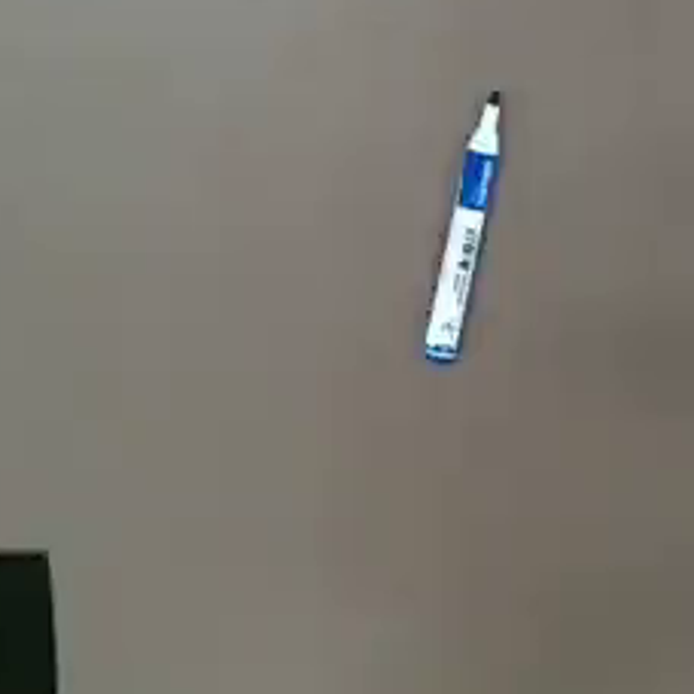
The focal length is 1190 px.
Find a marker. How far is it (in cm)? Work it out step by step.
Pixel: (464, 235)
Edges: (439, 359), (494, 97)
Apparent size = sqrt((494 - 439)**2 + (359 - 97)**2) = 268 px
True size ~ 13.1 cm
Depth = focal length * true size / apparent size = 1190 * 13.1 / 268 = 58.2 cm
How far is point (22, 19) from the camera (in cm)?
58.3
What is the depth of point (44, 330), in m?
0.601
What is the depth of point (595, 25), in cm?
57.3
